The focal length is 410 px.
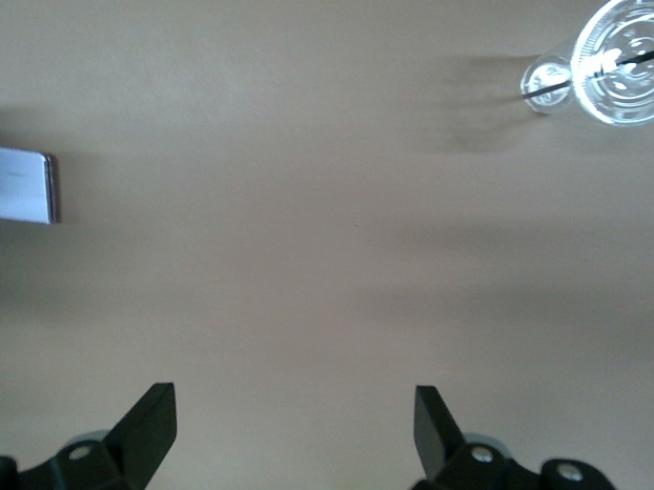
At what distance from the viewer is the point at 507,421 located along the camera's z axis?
55.5 cm

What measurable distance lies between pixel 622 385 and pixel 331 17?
58.9 cm

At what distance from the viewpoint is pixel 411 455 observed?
1.890 ft

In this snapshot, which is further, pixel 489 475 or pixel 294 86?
pixel 294 86

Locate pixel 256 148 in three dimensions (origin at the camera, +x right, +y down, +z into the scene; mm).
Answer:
(-84, -113, 480)

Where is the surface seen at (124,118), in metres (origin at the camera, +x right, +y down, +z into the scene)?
(-0.239, -0.150, 0.479)

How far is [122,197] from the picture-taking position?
0.503 metres

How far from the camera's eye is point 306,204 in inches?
19.45

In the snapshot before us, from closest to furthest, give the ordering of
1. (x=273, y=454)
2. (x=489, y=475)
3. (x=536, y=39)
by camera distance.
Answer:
(x=489, y=475) → (x=536, y=39) → (x=273, y=454)

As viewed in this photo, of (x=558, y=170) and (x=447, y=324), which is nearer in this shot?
(x=558, y=170)

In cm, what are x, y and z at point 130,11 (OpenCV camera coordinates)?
(-21.8, -26.0, 45.0)

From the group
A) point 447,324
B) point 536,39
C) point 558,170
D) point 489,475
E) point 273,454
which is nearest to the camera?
point 489,475

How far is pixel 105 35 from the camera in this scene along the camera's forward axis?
45.7cm

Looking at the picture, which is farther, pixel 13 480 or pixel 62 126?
pixel 62 126

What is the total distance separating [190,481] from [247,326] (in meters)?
0.277

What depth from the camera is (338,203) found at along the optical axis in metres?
0.492

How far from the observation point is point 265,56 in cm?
45.5

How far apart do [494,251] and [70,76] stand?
54.5 centimetres

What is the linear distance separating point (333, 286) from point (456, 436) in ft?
1.328

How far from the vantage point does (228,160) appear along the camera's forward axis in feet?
1.592

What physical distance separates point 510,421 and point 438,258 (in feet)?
0.850

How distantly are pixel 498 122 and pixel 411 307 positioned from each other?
24.4 centimetres

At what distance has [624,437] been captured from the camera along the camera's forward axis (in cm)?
55.2
